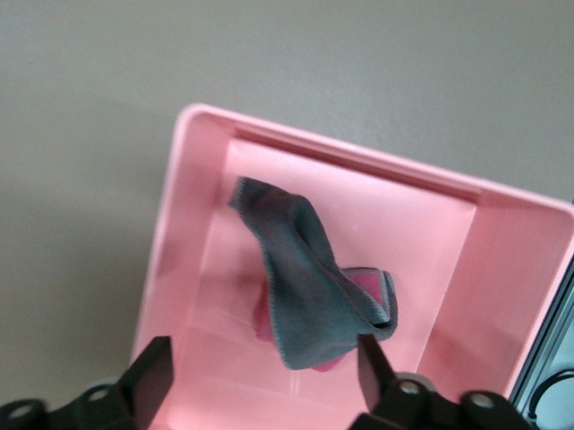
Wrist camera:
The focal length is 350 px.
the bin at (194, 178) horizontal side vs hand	left
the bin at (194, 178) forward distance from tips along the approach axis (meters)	0.084
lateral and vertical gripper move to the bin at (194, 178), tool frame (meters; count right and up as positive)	[-0.054, 0.076]
